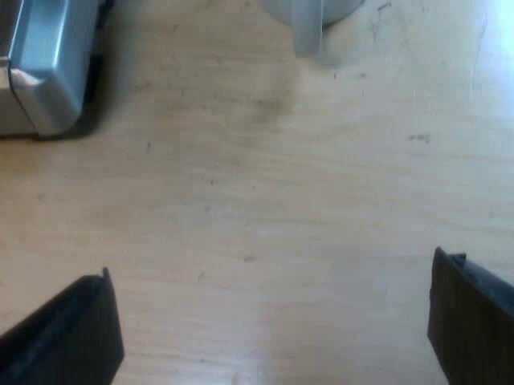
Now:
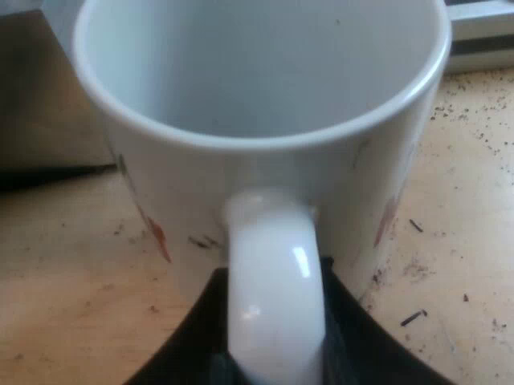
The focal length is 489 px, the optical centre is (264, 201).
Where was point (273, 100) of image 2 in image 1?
out of view
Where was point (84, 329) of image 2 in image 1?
[210, 21]
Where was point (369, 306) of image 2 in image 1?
[363, 9]
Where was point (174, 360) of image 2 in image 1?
on the gripper
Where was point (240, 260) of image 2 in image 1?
out of view
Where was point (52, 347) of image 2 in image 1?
[193, 29]
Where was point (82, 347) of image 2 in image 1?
[210, 29]
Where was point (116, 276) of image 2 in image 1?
out of view
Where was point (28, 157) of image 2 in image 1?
out of view
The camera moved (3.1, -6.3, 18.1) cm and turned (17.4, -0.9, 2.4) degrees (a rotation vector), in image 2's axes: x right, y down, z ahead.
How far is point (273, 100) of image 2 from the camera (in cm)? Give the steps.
Same point in image 1: out of view, so can't triangulate
Depth ≈ 17.7 cm
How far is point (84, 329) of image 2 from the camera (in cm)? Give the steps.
Same point in image 1: (210, 21)
Lens distortion: small
Without the rotation = (210, 21) rotated by (-17.4, 0.9, -2.4) degrees = (217, 179)
Disparity in y = 179 - 329 = -150 px
Pixels from centre = 179 - 201 = -22 px
Depth = (focal length · move down - pixels from centre · move ahead) / disparity = (489 · (-6.3) - (-22) · 18.1) / (-150) = (-3080.7 - (-398.2)) / (-150) = -2682.5 / (-150) = 17.9 cm
